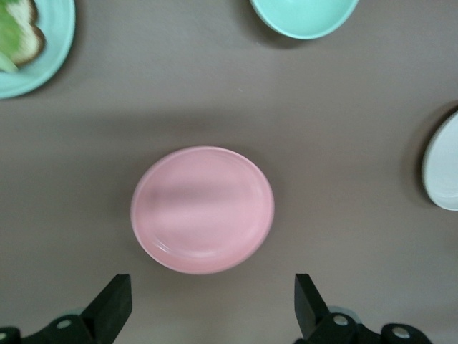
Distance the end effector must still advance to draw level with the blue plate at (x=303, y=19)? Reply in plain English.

In the gripper's forward direction, the gap from the tips to the blue plate at (x=303, y=19) measures 189 millimetres.

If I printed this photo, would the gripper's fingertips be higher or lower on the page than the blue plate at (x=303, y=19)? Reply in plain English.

In the photo, the gripper's fingertips appear lower than the blue plate at (x=303, y=19).

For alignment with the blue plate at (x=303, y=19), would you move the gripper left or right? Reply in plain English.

To bring the tool in line with the blue plate at (x=303, y=19), nudge it right.

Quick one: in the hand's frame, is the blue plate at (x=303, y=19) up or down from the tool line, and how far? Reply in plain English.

The gripper's vertical error to the blue plate at (x=303, y=19), expressed in its own frame, is 234 millimetres up.

